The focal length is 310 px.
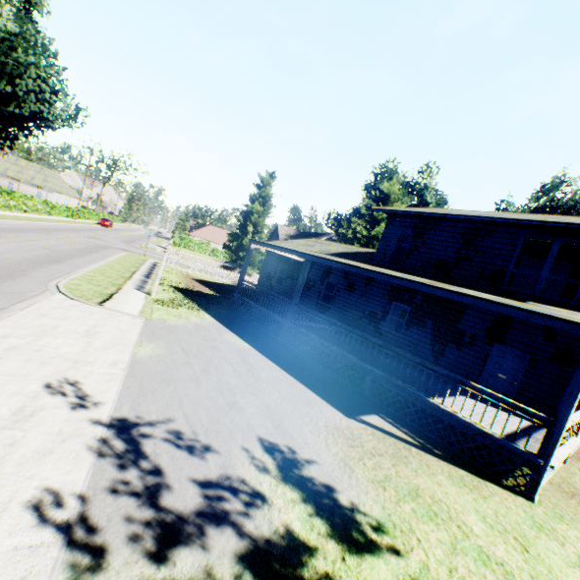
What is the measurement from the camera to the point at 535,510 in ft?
23.9

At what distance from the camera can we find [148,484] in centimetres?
442

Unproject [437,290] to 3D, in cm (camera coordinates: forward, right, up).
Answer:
(1015, 469, -2)

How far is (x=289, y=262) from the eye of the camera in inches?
920

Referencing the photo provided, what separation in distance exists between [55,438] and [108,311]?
7332 millimetres

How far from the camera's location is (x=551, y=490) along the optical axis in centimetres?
866

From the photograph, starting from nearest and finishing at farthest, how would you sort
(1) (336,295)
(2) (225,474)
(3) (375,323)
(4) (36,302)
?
1. (2) (225,474)
2. (4) (36,302)
3. (3) (375,323)
4. (1) (336,295)

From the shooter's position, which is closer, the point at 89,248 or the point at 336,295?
the point at 336,295

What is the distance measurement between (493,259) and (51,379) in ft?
51.7

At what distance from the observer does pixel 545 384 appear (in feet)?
38.6

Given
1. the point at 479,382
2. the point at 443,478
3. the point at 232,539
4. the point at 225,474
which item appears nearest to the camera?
the point at 232,539

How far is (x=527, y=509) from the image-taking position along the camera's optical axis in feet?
23.7

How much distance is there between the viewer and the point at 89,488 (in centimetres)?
404

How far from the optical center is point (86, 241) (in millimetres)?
28702

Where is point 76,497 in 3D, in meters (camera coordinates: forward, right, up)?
(3.84, -2.70, -2.62)

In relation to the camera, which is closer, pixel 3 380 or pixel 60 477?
pixel 60 477

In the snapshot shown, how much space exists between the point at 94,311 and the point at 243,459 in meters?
8.10

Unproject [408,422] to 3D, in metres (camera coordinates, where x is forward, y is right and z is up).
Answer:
(10.14, 3.79, -4.25)

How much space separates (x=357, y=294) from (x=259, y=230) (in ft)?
104

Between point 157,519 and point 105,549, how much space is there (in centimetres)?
66

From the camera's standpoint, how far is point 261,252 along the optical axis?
48.3 metres

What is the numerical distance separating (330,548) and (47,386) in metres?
5.61

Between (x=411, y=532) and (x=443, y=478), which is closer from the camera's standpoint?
(x=411, y=532)
